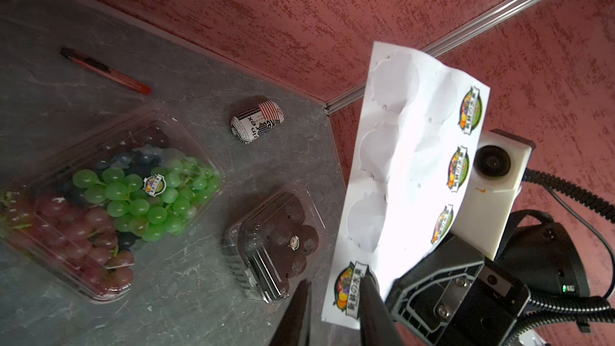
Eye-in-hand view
The Euclidean distance from the gripper fingertips to the small label near x=154, y=184 is 28 cm.
